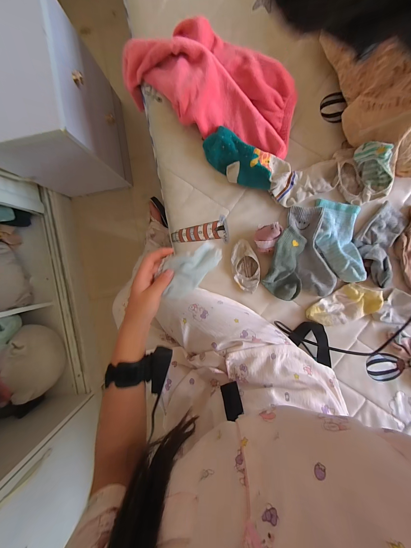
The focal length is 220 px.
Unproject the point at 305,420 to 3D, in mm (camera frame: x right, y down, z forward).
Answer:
(106, 156, 229)

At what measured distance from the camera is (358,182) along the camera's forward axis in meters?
0.490

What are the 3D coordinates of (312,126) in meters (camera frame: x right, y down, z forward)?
(0.248, -0.340, 0.498)

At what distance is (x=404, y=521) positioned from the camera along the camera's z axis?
0.135 meters

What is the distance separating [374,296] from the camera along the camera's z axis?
48.2 cm

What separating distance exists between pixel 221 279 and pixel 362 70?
51.4 centimetres

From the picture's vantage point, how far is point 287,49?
1.589 feet

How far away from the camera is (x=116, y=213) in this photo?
1.208 meters

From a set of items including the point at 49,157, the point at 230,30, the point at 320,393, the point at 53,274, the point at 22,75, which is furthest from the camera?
the point at 53,274

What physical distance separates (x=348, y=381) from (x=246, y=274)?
13.95 inches

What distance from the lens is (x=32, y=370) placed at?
0.775m

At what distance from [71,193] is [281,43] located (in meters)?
0.920

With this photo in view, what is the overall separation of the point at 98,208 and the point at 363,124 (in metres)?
1.103

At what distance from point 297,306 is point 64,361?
0.936 m

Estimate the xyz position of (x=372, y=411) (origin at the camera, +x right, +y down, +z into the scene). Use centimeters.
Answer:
(39.4, 32.5, 51.0)

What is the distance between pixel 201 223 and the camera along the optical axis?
0.531m

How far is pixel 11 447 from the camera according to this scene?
705 millimetres

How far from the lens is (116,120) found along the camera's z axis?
88.4 cm

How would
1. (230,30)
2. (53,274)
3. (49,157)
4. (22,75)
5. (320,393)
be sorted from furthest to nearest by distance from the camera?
(53,274) → (49,157) → (22,75) → (230,30) → (320,393)

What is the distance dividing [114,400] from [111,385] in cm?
2.3

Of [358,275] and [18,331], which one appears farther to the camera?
[18,331]

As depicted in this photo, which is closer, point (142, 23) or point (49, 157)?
point (142, 23)

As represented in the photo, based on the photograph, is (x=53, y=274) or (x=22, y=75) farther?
(x=53, y=274)
